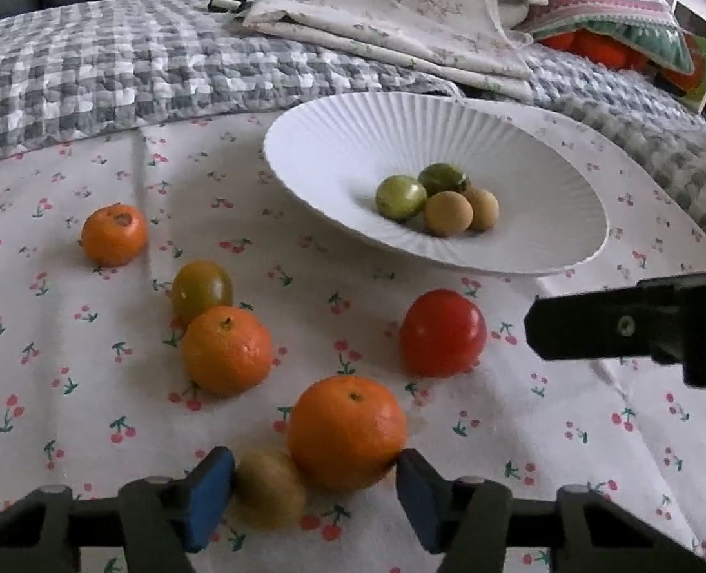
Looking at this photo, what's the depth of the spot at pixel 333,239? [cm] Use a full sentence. Seen from the camera, the spot at pixel 333,239 lies at a depth of 27.9cm.
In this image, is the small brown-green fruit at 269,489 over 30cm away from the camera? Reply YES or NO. NO
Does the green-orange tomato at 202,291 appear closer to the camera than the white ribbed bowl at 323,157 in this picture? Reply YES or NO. YES
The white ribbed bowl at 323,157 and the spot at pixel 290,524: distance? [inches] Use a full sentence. The Euclidean distance from the white ribbed bowl at 323,157 to the spot at pixel 290,524 measures 8.9in.
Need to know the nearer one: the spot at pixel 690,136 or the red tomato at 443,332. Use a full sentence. Weighing the spot at pixel 690,136 against the red tomato at 443,332 for camera distance, the nearer is the red tomato at 443,332.
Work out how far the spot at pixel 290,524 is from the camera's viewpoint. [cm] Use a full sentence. The spot at pixel 290,524 is at a depth of 14.6cm.
